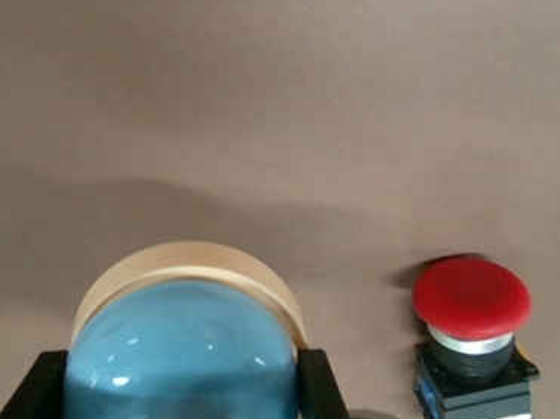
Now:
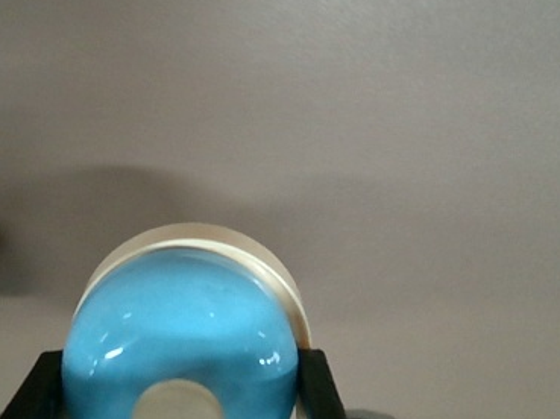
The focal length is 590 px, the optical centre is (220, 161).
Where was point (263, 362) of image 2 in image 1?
moved
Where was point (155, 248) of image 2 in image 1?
moved
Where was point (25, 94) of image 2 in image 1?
out of view
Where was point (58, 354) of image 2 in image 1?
on the gripper
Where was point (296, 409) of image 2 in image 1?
on the gripper
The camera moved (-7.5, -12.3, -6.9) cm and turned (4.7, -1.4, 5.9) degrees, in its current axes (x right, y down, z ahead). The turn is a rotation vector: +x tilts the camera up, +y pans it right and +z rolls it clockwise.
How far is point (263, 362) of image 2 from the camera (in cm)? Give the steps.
In image 1: it moved, so can't triangulate
Estimated depth ≈ 13.4 cm
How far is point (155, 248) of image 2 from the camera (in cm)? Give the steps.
In image 1: it moved, so can't triangulate
Estimated depth ≈ 15.4 cm
